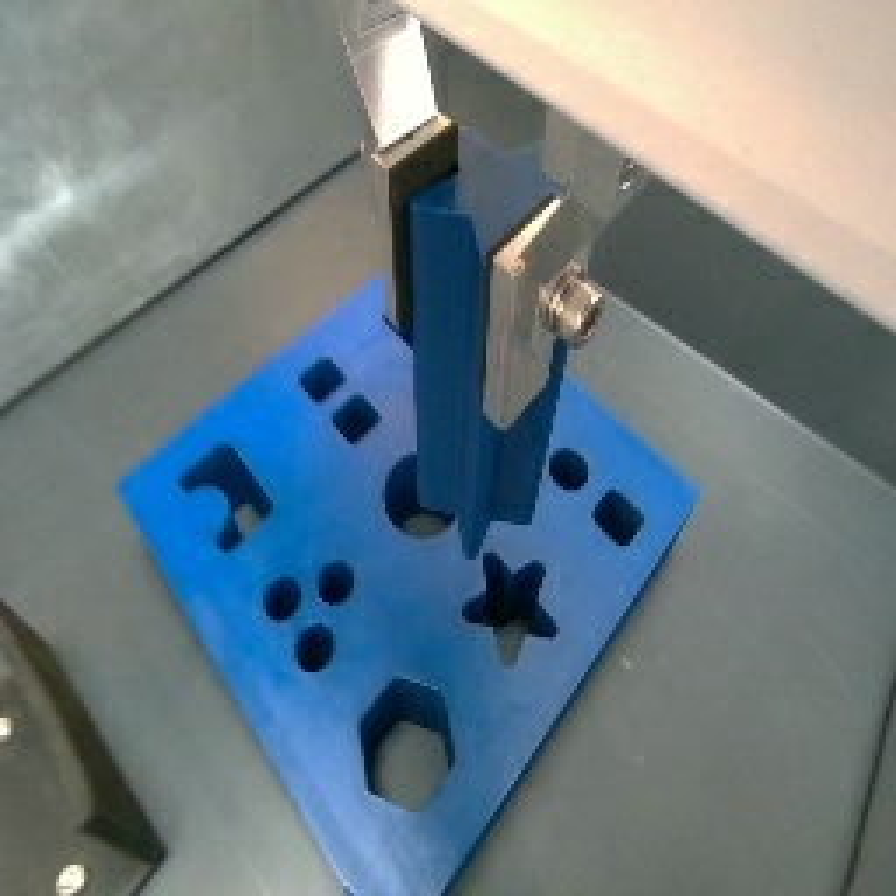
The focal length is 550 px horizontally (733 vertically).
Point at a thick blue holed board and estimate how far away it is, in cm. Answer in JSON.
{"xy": [274, 519], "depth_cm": 28.9}
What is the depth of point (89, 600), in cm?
31.9
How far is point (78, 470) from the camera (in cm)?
36.1
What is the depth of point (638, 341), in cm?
42.1
